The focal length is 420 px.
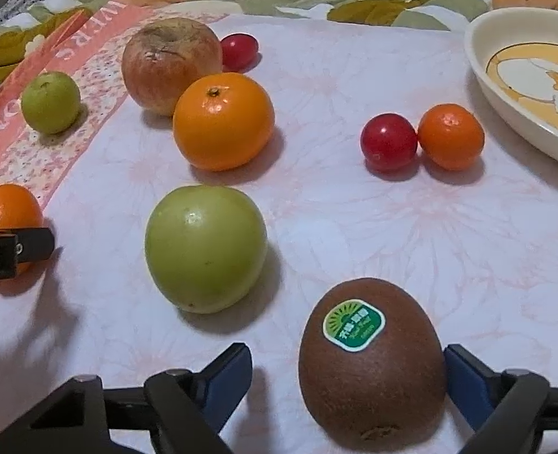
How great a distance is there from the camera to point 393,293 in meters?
0.14

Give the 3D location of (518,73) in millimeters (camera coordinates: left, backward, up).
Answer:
(-171, -259, 116)

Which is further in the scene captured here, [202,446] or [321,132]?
[321,132]

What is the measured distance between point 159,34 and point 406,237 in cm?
20.6

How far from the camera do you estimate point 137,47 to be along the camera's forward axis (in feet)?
0.82

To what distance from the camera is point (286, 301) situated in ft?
0.62

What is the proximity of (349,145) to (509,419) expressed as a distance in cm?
19.6

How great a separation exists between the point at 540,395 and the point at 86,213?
25.6 centimetres

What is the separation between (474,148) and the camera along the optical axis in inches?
7.82

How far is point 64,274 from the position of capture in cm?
22.3

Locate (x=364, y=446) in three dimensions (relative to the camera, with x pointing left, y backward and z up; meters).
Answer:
(-0.031, -0.145, -0.084)

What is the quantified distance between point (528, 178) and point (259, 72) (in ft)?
0.68

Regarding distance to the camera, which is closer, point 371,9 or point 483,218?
point 483,218

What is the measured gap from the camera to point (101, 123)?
1.009 feet

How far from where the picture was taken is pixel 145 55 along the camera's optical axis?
0.25 m

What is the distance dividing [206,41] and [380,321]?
0.22 meters

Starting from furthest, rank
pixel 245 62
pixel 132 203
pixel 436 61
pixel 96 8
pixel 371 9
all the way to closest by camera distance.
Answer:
pixel 96 8 → pixel 371 9 → pixel 245 62 → pixel 436 61 → pixel 132 203

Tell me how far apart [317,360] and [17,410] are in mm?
167

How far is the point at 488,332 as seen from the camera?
16.2cm

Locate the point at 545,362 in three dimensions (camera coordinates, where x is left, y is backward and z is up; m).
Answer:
(-0.112, -0.148, -0.058)

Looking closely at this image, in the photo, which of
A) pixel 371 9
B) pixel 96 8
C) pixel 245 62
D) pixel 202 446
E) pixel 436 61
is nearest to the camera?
pixel 202 446

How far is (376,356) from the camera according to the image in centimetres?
12.7

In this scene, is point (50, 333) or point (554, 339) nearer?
point (554, 339)
